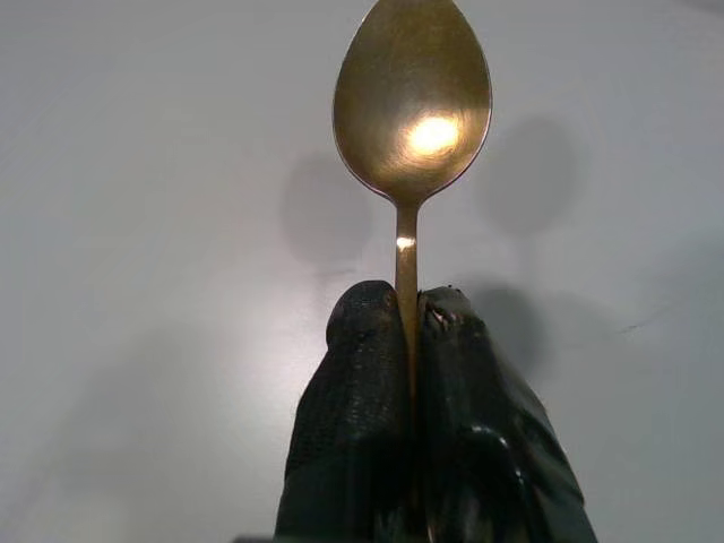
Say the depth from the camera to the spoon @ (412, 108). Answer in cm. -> 11.4 centimetres
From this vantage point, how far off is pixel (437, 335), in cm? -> 7.6 centimetres
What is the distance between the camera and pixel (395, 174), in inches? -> 4.5 inches
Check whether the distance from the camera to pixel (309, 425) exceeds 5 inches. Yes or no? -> No
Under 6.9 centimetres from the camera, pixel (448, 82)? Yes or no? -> No
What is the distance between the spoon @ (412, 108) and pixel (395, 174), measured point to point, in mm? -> 17 millimetres
